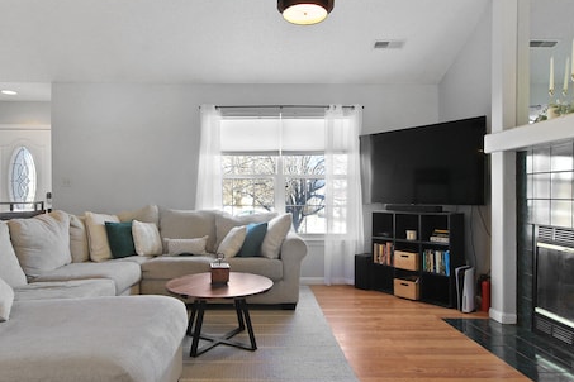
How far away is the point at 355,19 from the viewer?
385cm

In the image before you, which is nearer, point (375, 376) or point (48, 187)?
point (375, 376)

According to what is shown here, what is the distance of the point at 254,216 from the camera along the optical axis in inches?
173

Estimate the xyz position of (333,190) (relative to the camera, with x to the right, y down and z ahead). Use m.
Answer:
(0.54, -0.01, 4.80)

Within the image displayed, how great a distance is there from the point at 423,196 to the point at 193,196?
2.59 meters

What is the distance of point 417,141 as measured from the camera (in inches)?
167

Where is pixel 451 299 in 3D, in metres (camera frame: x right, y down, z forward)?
(1.54, 1.02, 3.89)

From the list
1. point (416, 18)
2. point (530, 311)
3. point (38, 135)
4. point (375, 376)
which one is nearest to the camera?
point (375, 376)

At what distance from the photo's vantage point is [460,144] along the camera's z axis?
12.8 ft

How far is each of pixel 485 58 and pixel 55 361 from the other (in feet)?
13.5

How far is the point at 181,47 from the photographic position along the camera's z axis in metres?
4.15

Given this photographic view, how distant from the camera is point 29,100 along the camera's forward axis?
547 centimetres

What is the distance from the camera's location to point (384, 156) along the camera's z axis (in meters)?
4.55

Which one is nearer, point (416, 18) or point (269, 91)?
point (416, 18)

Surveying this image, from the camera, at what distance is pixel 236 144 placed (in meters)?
4.87

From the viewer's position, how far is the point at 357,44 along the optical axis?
4.20 metres

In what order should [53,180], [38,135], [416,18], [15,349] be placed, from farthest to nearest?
[38,135] > [53,180] > [416,18] > [15,349]

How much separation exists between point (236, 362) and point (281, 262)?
1322mm

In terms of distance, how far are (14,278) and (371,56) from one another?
385 centimetres

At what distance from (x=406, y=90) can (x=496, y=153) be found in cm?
173

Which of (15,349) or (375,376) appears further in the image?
(375,376)

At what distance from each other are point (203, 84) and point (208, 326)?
291 cm

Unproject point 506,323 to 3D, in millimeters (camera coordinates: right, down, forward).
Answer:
(1793, 1089, 3417)
